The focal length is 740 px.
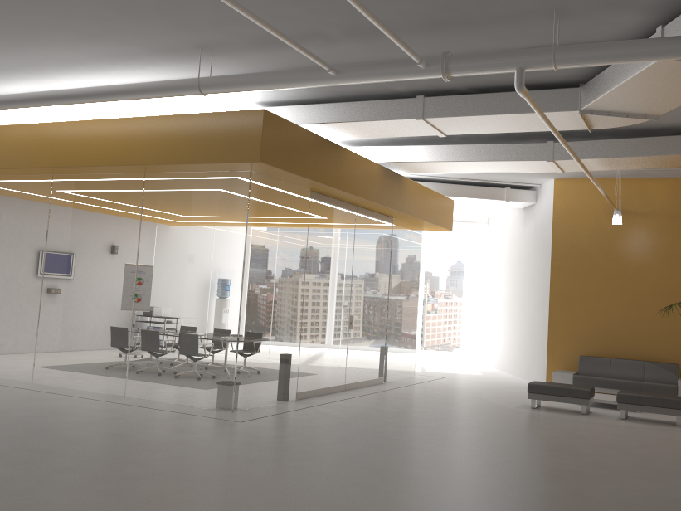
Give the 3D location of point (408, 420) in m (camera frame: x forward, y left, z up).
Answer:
(10.14, -0.94, -2.27)

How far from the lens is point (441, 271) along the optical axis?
937 inches

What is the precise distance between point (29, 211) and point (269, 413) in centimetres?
531

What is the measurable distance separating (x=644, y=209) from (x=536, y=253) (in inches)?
105

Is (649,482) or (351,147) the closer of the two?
(649,482)

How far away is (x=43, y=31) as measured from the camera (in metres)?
8.63

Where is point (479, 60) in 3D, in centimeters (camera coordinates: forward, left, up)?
(726, -138, 194)

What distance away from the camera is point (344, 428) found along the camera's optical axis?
30.4 feet

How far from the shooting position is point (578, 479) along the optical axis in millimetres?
7185

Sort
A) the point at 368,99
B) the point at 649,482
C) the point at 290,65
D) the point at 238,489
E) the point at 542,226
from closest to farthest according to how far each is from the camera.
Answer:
the point at 238,489 → the point at 649,482 → the point at 290,65 → the point at 368,99 → the point at 542,226

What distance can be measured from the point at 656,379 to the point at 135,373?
977cm

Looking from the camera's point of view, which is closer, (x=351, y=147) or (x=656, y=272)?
(x=351, y=147)

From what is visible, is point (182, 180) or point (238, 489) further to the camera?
point (182, 180)

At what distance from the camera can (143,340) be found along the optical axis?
10.7 meters

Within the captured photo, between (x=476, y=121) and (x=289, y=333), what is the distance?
420cm

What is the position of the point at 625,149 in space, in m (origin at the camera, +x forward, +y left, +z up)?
(11.12, -4.37, 1.62)

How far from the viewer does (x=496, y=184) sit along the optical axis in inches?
676

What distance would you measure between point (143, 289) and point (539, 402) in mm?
6825

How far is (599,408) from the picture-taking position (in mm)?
12686

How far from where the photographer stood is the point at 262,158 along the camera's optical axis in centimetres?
948

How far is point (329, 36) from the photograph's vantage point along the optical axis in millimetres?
8127

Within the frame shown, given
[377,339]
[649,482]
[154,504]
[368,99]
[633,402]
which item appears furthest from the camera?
[377,339]

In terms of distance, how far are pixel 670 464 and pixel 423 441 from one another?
109 inches
